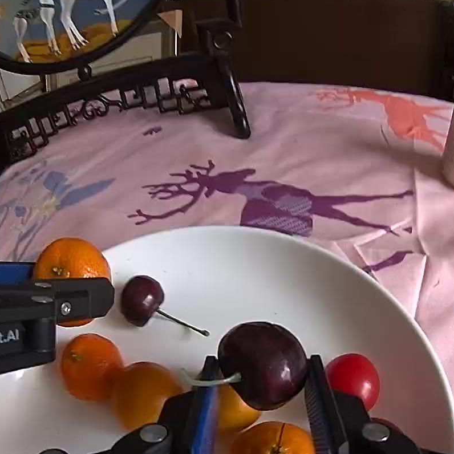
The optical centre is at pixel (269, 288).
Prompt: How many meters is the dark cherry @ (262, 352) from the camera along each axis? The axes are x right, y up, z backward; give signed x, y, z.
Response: (-0.001, -0.023, -0.107)

